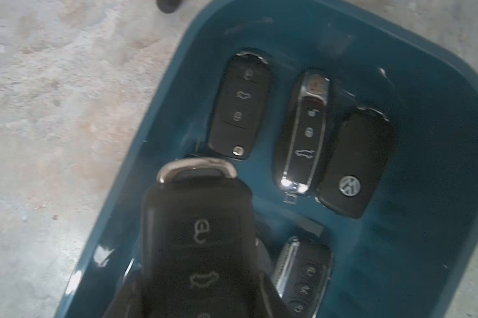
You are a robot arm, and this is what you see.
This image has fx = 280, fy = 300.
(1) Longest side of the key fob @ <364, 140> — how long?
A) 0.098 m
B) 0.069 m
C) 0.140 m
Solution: B) 0.069 m
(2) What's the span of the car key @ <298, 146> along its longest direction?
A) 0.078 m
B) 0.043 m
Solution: A) 0.078 m
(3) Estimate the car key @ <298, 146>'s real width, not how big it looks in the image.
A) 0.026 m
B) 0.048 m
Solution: A) 0.026 m
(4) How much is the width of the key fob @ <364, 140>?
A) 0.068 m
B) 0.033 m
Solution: B) 0.033 m
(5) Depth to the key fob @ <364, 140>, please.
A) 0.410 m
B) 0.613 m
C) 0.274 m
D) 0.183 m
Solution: D) 0.183 m
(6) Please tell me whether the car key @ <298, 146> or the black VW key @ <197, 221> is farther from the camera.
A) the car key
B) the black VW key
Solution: A) the car key
